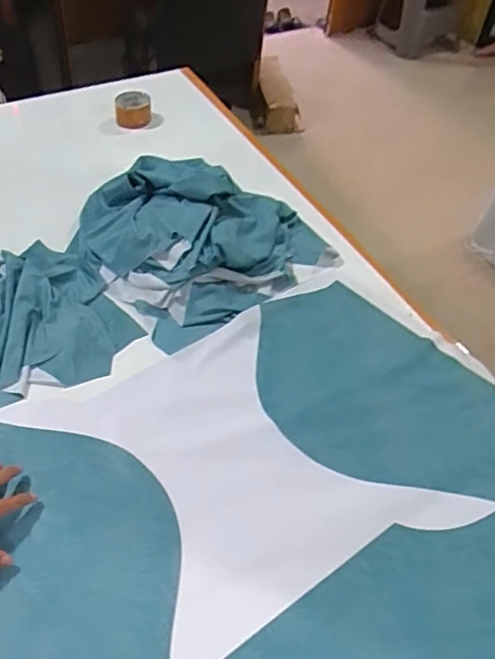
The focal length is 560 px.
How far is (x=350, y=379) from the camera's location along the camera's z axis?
0.86m

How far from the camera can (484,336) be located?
226.1 centimetres

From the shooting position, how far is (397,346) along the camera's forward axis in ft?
2.98

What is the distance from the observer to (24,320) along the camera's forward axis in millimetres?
847

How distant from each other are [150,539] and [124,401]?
0.22 m

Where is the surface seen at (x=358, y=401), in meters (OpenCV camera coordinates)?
(0.149, 0.108, 0.834)

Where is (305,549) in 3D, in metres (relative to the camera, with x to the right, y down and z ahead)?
(0.064, 0.258, 0.649)

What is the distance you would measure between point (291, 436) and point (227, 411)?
3.60 inches

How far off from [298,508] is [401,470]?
0.488 feet

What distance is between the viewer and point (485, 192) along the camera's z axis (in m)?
2.42

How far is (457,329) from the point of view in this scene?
2321mm

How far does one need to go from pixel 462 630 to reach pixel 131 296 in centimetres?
64.5

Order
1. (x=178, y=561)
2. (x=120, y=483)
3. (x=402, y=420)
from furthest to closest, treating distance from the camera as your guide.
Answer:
1. (x=402, y=420)
2. (x=120, y=483)
3. (x=178, y=561)

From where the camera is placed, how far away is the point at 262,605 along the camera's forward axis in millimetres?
600

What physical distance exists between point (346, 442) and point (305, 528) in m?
0.15

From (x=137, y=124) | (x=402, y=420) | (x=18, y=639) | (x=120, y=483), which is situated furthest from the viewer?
(x=137, y=124)

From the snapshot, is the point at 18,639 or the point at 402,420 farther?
the point at 402,420

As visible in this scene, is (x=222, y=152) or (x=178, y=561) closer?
(x=178, y=561)

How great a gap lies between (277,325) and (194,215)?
8.98 inches

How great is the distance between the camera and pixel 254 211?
1.02m

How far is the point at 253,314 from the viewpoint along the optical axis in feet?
2.99

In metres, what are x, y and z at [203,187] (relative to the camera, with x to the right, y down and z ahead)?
(-0.082, -0.229, 0.980)

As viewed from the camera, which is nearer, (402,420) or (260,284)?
(402,420)
